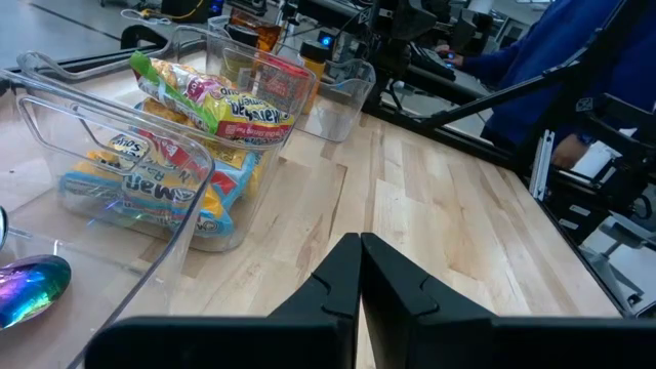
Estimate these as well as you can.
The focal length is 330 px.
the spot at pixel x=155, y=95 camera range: 28.0 cm
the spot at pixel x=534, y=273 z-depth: 40.3 cm
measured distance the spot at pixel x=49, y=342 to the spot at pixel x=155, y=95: 19.2 cm
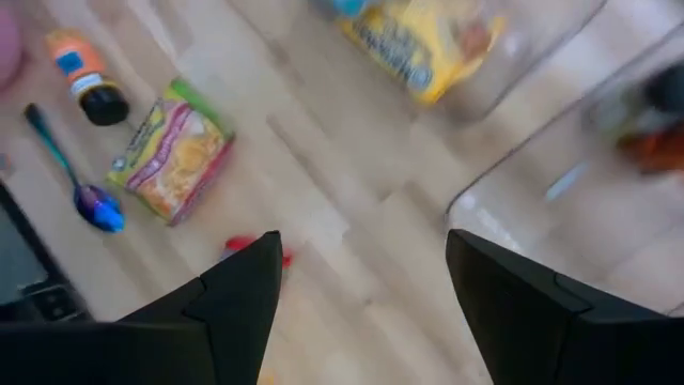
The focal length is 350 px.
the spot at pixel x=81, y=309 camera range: 42.0 cm
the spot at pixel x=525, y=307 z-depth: 7.5 cm
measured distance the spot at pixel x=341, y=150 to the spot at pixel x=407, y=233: 11.4 cm
